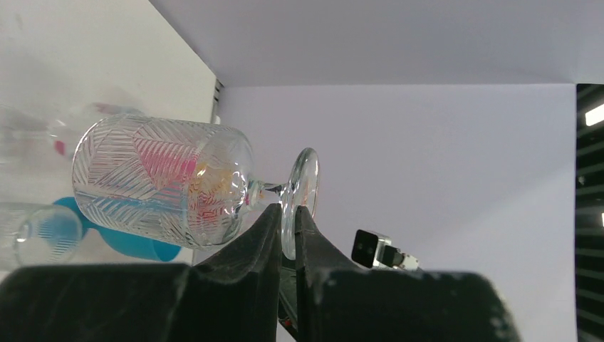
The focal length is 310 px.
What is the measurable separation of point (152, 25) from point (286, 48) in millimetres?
290

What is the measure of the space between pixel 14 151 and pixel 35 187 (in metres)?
0.05

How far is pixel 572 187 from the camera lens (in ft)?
2.46

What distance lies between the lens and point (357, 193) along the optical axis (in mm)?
827

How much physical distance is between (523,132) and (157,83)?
88.3cm

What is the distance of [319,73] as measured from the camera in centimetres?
83.2

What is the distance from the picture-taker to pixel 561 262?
2.378 feet

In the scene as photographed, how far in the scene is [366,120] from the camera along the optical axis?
0.86m

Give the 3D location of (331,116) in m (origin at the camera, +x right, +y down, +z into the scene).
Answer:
(0.089, -0.166, 0.877)

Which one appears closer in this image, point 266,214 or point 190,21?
point 266,214

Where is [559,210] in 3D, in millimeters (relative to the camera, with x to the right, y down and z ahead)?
(635, 87, 745)

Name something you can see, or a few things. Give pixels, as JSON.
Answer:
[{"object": "clear cut-pattern wine glass", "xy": [164, 182]}]

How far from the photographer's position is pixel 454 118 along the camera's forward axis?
2.692 feet

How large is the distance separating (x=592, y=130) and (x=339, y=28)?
9.252 ft

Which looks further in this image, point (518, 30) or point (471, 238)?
point (471, 238)

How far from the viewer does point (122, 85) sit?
0.53 meters

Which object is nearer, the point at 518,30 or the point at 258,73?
the point at 518,30

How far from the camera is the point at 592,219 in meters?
2.31
